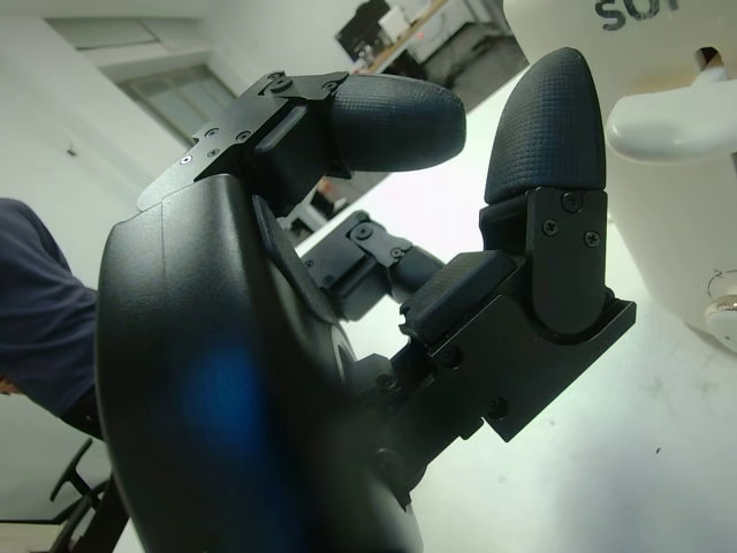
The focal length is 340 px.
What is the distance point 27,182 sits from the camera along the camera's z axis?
139.3 cm

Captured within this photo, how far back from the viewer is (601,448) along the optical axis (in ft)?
0.472

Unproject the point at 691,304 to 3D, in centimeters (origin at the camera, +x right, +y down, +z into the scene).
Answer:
(13.0, 1.5, 13.2)

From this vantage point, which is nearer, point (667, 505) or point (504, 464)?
point (667, 505)

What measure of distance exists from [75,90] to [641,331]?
2306mm

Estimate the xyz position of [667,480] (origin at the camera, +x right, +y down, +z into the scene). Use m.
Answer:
(0.114, 0.079, 0.123)

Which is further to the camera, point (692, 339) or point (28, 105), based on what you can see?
point (28, 105)

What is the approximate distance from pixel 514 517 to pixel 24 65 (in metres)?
2.334

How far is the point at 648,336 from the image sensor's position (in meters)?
0.160

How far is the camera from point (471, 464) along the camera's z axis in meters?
0.176

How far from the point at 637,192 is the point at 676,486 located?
107mm

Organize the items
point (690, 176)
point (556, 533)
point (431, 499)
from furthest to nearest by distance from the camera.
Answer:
point (431, 499)
point (556, 533)
point (690, 176)

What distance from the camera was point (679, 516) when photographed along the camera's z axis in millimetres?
114

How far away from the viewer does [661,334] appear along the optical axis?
157 millimetres

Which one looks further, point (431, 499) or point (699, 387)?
point (431, 499)

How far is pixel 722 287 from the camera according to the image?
11.1cm

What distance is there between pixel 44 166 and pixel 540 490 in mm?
2031

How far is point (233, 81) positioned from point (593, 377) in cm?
340.7

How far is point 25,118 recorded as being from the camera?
148.1cm

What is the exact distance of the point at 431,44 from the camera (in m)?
2.287

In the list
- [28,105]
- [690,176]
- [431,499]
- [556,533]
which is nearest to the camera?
[690,176]

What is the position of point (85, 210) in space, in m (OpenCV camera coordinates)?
(-1.220, -0.255, 1.513)

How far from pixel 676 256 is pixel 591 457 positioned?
3.51 inches
